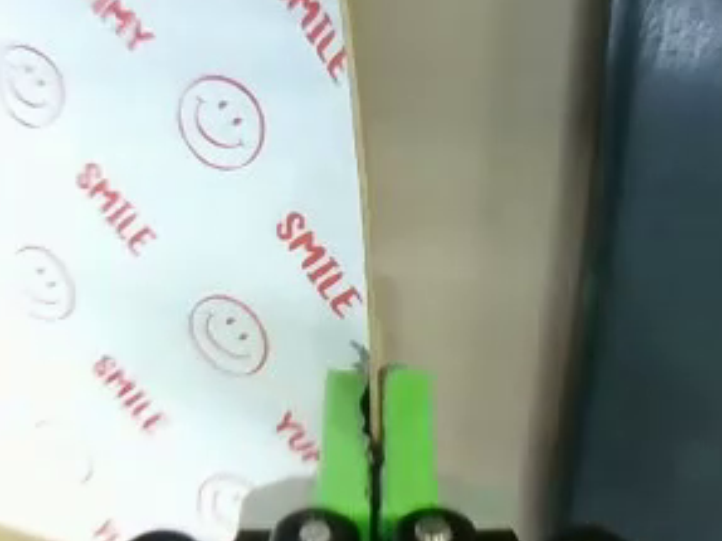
the surface at 99,189 or the surface at 547,8 farther away:
The surface at 547,8.
the surface at 164,278 or the surface at 444,215 farther away:
The surface at 444,215.
the box located at 94,285 or the surface at 350,381 farther away:
The box located at 94,285.
direct distance the box located at 94,285–the surface at 350,381:
5.2 centimeters.
depth reading for the surface at 511,411:
40.1 centimeters.
the surface at 444,215 / the surface at 99,189 distance:
23.0 centimeters.
the surface at 708,464 distance from viewpoint:
40.3 centimeters.
